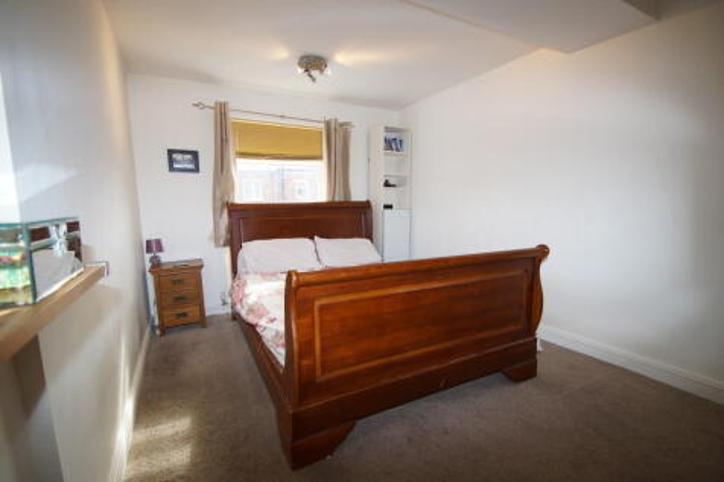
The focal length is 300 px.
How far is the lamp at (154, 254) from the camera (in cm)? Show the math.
Edges: (153, 238), (156, 267)
Physical size ≈ 26.6 cm
Size in the image = √((156 - 153)² + (267 - 238)²) = 29 px
Distance from the camera = focal length · physical size / size in the image = 300 · 26.6 / 29 = 275.2 cm
